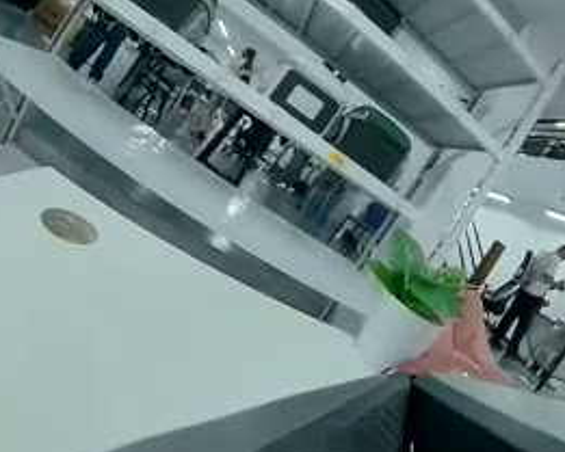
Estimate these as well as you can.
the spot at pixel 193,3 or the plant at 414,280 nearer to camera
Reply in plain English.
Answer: In the comparison between the spot at pixel 193,3 and the plant at 414,280, the closer to the camera is the plant at 414,280.
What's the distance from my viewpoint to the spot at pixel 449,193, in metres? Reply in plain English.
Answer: From the lens, the spot at pixel 449,193 is about 1.50 m away.
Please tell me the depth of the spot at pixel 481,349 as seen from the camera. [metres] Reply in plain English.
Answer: The photo places the spot at pixel 481,349 at a depth of 1.43 m.
